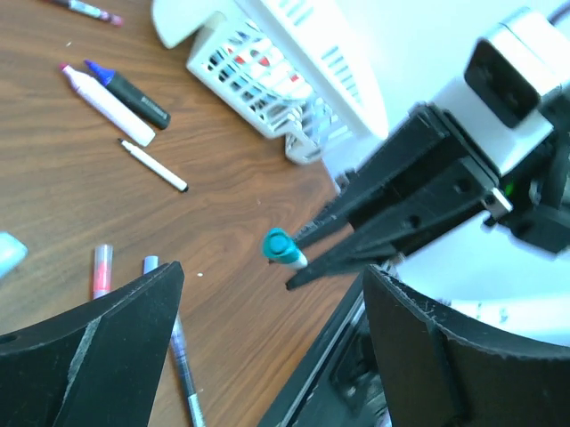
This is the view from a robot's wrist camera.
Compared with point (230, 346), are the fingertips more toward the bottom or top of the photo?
Top.
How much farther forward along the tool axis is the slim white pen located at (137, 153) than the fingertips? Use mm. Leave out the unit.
207
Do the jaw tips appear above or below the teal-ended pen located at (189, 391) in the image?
Above.
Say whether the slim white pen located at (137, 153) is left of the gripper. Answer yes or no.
Yes.
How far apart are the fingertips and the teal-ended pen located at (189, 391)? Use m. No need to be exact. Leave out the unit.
0.21
